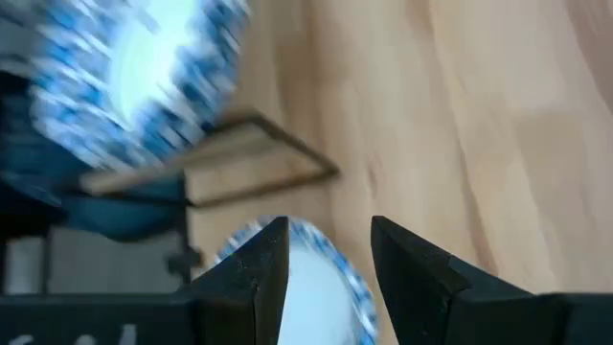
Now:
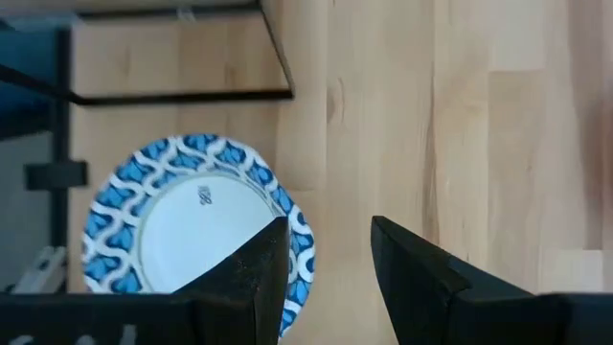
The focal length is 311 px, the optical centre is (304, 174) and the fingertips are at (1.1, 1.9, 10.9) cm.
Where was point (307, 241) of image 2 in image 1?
[366, 297]
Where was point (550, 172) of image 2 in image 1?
out of view
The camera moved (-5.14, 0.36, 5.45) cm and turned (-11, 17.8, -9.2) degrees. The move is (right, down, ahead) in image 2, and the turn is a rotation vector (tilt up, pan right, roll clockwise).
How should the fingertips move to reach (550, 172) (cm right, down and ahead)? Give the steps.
Same point in image 1: out of view, so can't triangulate
Depth by eye ≈ 26.1 cm
Right of the camera ≈ 20.9 cm
Down from the camera ≈ -0.2 cm
From the fingertips = (right, down, depth) − fingertips = (20.9, -0.2, 26.1) − (1.1, 1.9, 10.9) = (19.8, -2.1, 15.2) cm
Would closing now pinch that exact spot? no
